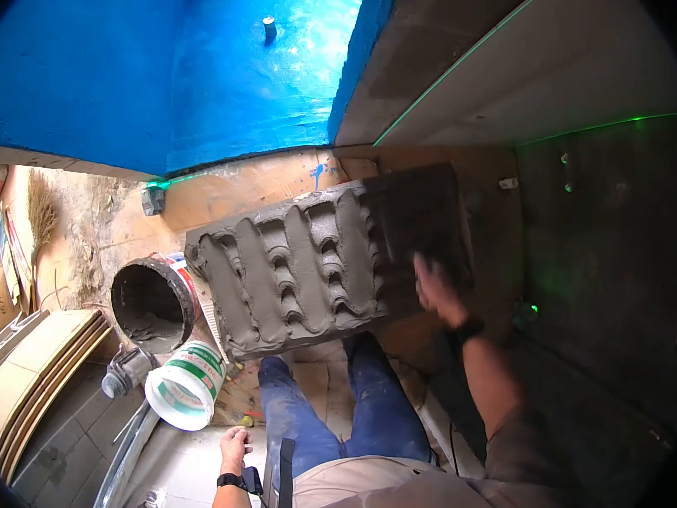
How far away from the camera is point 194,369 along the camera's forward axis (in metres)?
0.774

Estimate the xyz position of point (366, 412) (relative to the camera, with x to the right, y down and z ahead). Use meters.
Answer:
(0.078, 0.418, 0.594)

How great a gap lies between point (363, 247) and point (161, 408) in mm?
966

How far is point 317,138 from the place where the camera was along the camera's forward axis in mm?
907

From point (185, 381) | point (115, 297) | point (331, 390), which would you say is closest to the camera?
point (115, 297)

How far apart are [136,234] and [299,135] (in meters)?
0.819

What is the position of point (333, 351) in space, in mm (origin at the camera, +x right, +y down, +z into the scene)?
(-18, 408, 1046)

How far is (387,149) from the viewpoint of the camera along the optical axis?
95.2cm

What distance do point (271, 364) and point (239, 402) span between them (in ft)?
1.243

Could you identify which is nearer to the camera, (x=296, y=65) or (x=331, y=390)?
(x=296, y=65)

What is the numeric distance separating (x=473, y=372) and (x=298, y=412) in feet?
1.584

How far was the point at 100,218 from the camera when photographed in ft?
2.725

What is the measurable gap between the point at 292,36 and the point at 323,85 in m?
0.317

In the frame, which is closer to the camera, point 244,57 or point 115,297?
point 115,297

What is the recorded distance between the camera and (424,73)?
0.398 m

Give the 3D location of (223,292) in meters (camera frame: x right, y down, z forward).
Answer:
(-0.293, 0.099, 0.618)

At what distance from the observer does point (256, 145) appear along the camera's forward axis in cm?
88.1

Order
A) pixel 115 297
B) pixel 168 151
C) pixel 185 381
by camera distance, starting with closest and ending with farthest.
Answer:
pixel 115 297, pixel 185 381, pixel 168 151

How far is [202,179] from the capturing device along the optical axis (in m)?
0.897

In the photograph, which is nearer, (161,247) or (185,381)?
(185,381)

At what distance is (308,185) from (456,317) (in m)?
0.722

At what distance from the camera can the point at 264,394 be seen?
2.439ft

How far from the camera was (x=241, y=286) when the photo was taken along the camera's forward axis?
0.619m
